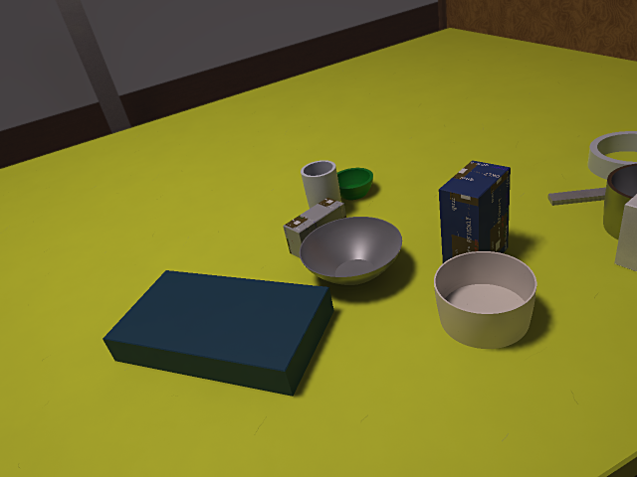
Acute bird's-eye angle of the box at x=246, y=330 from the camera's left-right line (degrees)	21 deg
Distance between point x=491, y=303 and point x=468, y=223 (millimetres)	75 millimeters
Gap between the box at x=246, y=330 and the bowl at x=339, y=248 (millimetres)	9 millimeters
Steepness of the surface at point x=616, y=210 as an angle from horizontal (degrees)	89 deg
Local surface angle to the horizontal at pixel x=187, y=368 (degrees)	90 deg
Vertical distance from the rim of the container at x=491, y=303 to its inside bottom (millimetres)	36 millimeters
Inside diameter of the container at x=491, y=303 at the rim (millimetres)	80 millimeters
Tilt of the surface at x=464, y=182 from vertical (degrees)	90 deg
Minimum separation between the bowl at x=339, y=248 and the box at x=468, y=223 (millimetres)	38 millimeters
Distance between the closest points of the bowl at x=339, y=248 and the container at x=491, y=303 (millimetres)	48 millimeters
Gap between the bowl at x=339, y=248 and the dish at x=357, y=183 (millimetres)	93 millimeters
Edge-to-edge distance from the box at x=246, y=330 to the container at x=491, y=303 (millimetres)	97 millimeters
